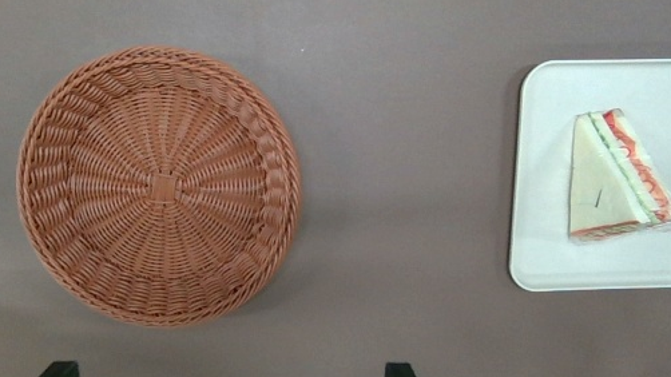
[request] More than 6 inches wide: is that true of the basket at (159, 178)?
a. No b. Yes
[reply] b
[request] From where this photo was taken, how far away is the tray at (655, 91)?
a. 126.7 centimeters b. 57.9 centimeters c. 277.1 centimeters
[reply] b
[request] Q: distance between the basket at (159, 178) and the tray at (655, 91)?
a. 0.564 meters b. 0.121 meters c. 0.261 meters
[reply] a
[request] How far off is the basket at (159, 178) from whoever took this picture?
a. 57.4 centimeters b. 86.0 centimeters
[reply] a
